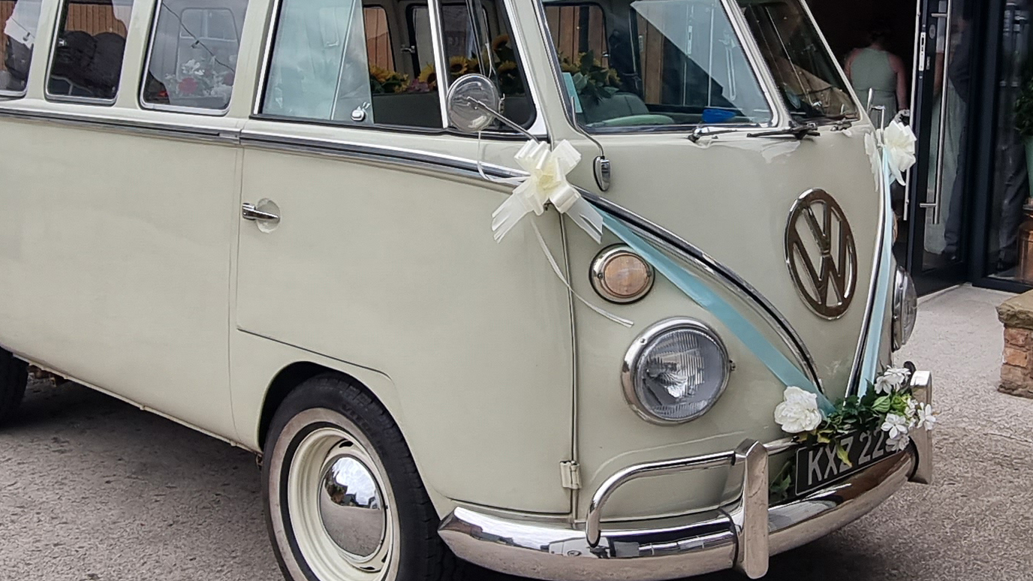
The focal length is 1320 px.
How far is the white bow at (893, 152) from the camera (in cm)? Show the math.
Endpoints: (898, 119), (898, 182)
Physical size ≈ 22.2 cm
Size in pixels = 182 − 119 = 63 px
Distance = focal length × physical size ÷ size in pixels = 1320 × 22.2 ÷ 63 = 465.1 cm
